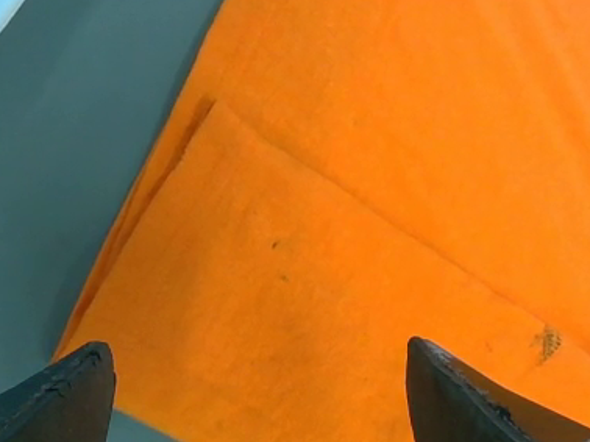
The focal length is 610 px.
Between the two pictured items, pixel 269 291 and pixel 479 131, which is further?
pixel 479 131

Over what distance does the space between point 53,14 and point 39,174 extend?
0.062 meters

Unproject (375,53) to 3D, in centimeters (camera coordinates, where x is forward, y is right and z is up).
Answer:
(28.0, 3.5, 7.3)

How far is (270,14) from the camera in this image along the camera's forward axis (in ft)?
0.868

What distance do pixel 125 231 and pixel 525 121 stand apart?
0.196 metres

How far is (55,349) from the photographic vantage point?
0.214 m

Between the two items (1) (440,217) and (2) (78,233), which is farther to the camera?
(1) (440,217)

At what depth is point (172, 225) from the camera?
0.231 m

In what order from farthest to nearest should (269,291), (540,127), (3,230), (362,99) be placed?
(540,127)
(362,99)
(269,291)
(3,230)

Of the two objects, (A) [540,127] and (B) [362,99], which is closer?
(B) [362,99]

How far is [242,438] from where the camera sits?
0.227 meters

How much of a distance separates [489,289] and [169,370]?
148mm

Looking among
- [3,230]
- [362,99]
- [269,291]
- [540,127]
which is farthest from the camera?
[540,127]

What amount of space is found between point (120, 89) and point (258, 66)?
58 millimetres

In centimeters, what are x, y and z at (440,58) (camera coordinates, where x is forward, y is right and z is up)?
(29.2, 6.6, 7.4)

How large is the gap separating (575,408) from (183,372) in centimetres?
18.5

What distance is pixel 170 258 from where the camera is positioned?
0.750ft

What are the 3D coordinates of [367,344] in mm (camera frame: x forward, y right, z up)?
(251, 30, -51)

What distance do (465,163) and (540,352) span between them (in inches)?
3.66

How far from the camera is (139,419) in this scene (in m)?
0.215

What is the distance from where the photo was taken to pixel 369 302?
0.255 meters

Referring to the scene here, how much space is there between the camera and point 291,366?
237 millimetres

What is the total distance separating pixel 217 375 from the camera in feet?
0.745
